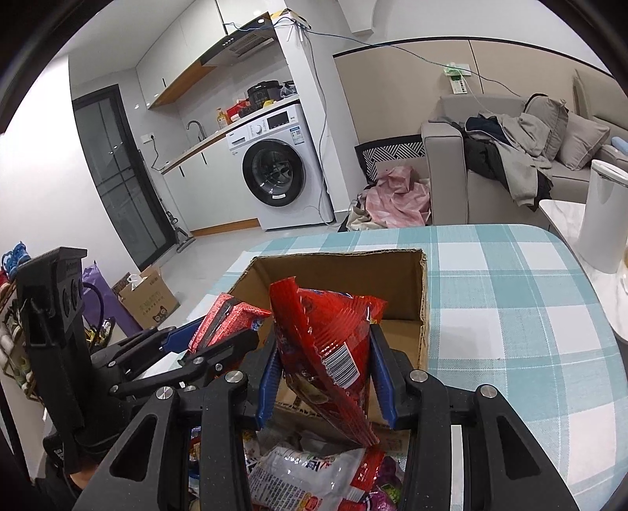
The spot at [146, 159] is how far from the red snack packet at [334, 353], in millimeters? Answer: 2791
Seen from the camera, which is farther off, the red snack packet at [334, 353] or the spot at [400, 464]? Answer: spot at [400, 464]
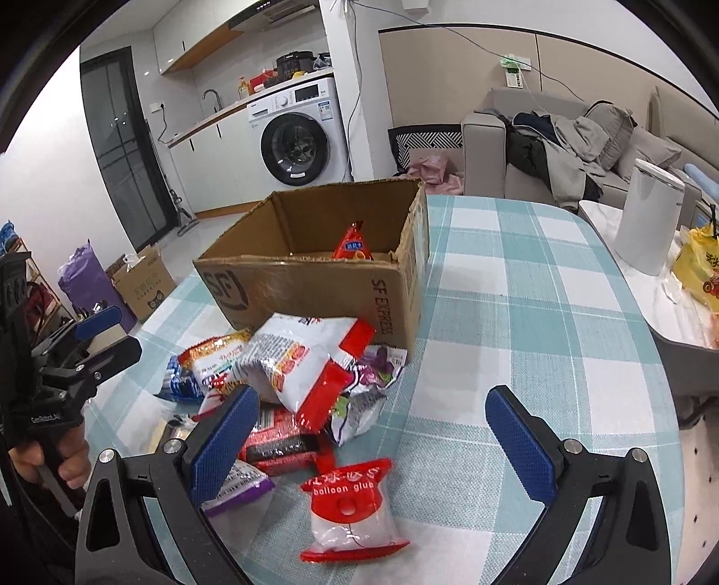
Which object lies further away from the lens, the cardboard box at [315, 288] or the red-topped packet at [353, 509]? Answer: cardboard box
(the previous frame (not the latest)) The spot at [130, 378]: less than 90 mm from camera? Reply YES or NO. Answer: NO
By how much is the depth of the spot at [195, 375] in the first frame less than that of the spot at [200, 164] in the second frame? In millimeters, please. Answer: 1646
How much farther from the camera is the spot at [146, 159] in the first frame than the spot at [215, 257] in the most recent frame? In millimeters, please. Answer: 1542
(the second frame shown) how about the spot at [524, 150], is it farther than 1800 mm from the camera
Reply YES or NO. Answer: NO
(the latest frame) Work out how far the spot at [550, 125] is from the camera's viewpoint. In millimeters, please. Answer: 922
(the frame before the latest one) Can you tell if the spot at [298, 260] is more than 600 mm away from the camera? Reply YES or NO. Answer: NO
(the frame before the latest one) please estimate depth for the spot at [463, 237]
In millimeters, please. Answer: 369
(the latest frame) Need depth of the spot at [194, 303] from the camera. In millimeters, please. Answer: 352
